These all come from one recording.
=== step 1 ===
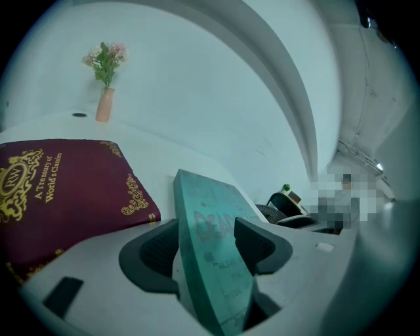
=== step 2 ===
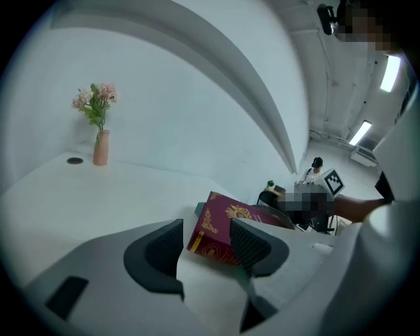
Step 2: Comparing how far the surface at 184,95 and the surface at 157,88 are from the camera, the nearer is the surface at 157,88.
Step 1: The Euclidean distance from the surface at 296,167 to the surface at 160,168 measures 1643 mm.
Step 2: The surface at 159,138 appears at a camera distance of 445 mm.
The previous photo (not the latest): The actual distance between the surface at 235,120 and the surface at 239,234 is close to 570 mm.
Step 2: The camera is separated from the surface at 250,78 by 496 mm.
